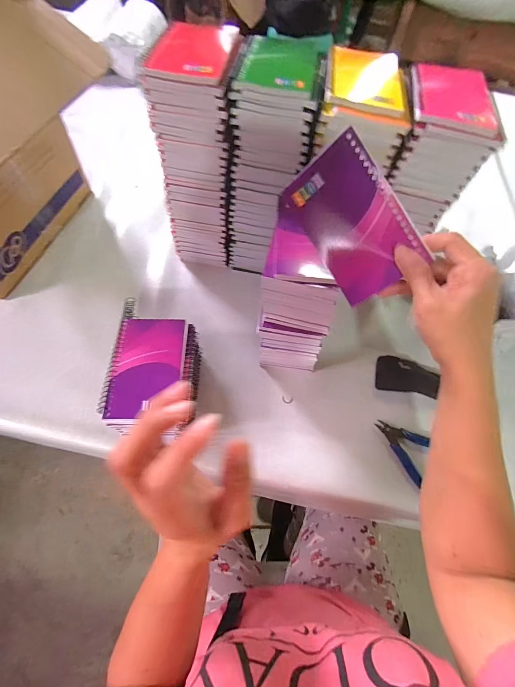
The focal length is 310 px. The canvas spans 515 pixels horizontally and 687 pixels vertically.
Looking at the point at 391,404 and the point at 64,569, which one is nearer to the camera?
the point at 391,404

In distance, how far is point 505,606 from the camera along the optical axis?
23.6 cm

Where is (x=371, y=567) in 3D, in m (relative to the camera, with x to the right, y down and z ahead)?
(0.181, 0.355, 0.493)

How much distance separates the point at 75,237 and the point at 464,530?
2.262ft

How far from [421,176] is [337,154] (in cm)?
17.0

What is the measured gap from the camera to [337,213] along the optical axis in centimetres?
28.7

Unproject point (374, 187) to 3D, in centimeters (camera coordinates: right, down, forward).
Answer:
(9.7, -13.0, 26.0)

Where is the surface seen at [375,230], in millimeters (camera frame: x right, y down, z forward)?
(104, -100, 274)

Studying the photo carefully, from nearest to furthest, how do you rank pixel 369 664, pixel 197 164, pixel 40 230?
pixel 369 664 < pixel 197 164 < pixel 40 230

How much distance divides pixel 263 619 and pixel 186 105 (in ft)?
2.004

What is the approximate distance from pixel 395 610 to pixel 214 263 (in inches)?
24.31

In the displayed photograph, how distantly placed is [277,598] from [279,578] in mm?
96

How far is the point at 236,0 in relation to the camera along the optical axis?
1583 millimetres

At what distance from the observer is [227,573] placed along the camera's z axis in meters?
0.476

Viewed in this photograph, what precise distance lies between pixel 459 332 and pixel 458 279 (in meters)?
0.043

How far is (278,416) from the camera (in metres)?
0.444

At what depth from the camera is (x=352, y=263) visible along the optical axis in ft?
0.963

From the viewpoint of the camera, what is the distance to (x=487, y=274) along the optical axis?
0.786 feet

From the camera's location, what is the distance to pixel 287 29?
4.762 feet

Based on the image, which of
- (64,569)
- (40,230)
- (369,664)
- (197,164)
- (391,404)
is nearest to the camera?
(369,664)

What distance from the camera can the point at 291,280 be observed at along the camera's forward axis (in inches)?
12.66

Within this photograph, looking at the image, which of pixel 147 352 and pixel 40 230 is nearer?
pixel 147 352
